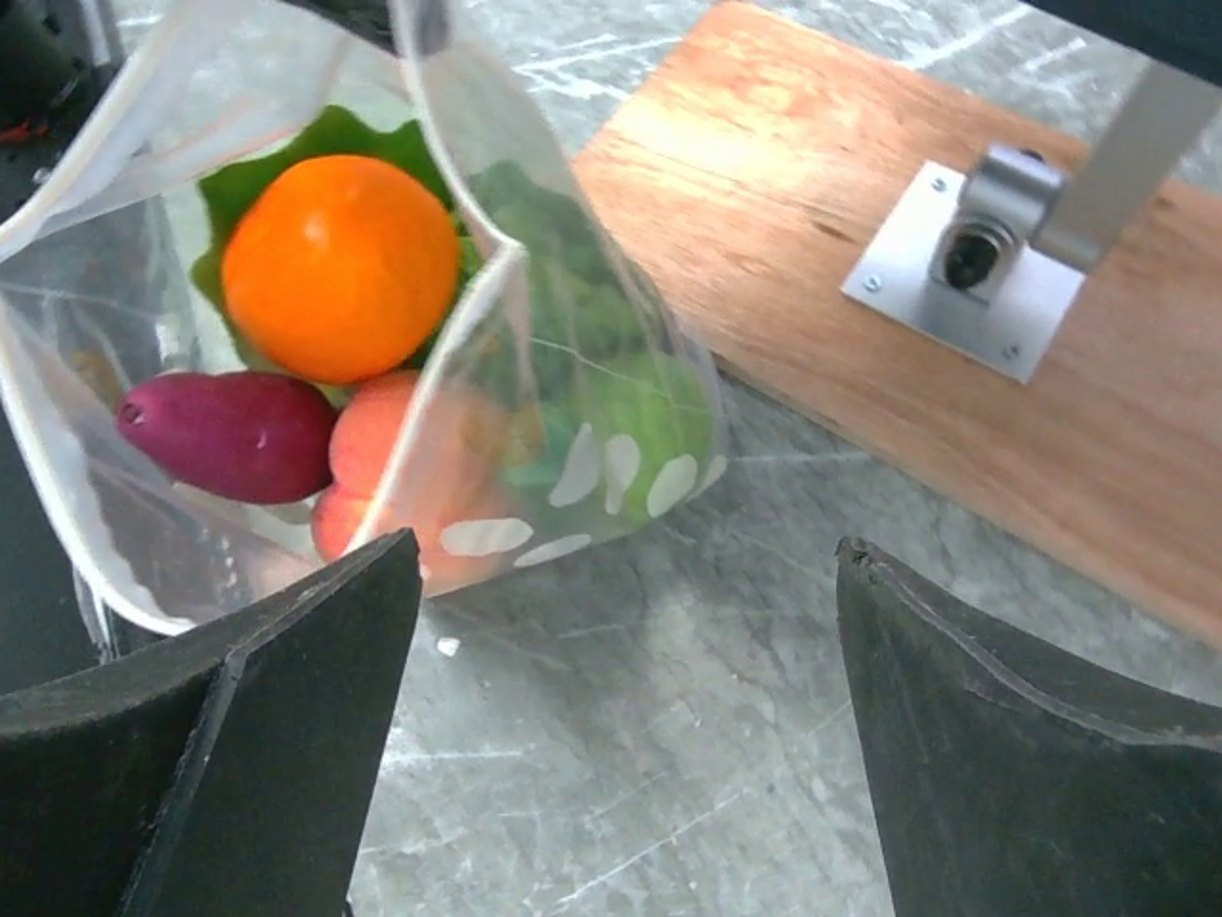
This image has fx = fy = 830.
How wide does the orange fruit seen at (342, 256) measure?
(A) 76mm
(B) 152mm
A
I want to know how far the bag is from the camera.
(A) 65mm
(B) 37mm
(C) 200mm
(D) 114mm
C
At what distance from the camera does the orange fruit seen at (342, 256) appear?
(A) 147mm
(B) 254mm
B
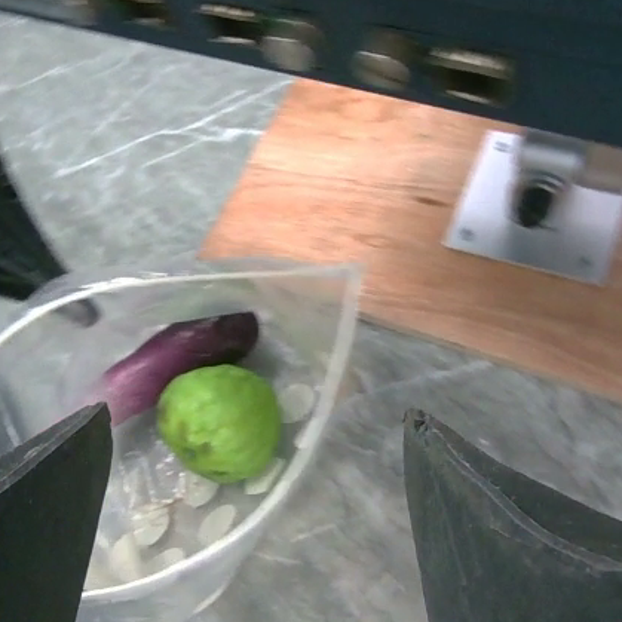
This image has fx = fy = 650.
How wide does the knobbly round green toy fruit measure?
(A) 72mm
(B) 219mm
(C) 126mm
A
I want to know how far the knobbly round green toy fruit is from the camera.
(A) 247mm
(B) 370mm
(C) 110mm
(D) 165mm
B
